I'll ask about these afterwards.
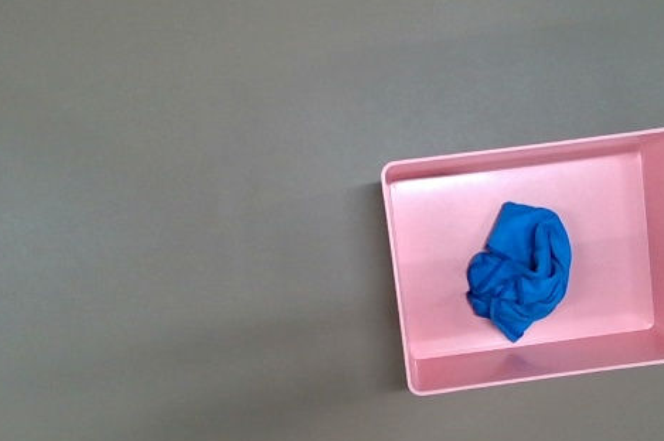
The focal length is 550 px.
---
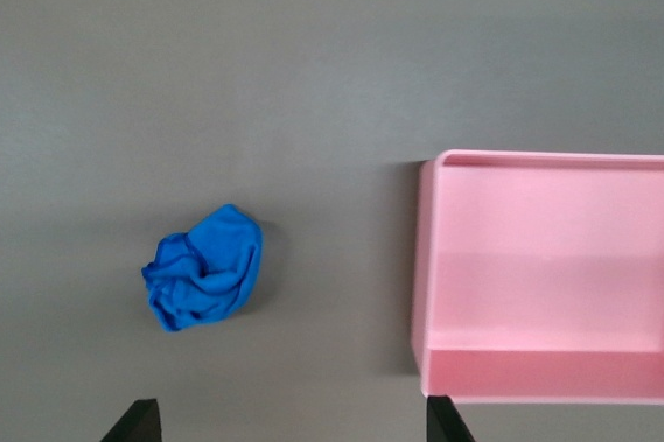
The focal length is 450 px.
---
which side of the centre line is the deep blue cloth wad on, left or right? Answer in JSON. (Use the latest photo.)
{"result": "left"}

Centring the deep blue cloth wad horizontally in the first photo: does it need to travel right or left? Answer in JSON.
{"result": "left"}

